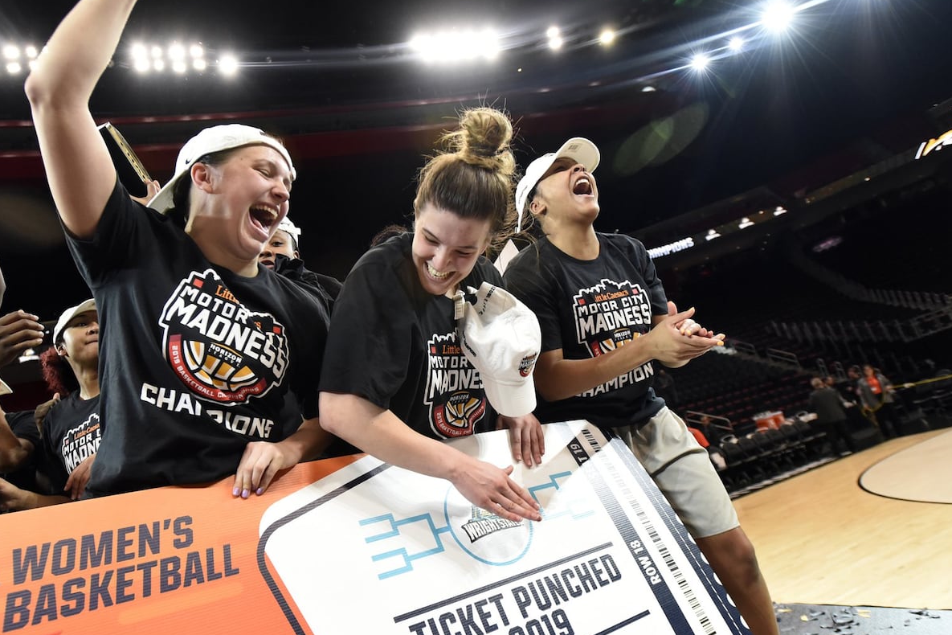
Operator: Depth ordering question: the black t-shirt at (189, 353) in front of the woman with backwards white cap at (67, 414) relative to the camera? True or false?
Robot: True.
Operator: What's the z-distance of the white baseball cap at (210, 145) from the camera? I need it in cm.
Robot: Around 117.1 centimetres.
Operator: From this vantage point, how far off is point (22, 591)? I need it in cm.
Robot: Around 83.0 centimetres.
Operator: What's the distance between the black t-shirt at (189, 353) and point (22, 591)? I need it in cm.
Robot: Around 40.4 centimetres.
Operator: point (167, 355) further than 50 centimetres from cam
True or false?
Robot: True.
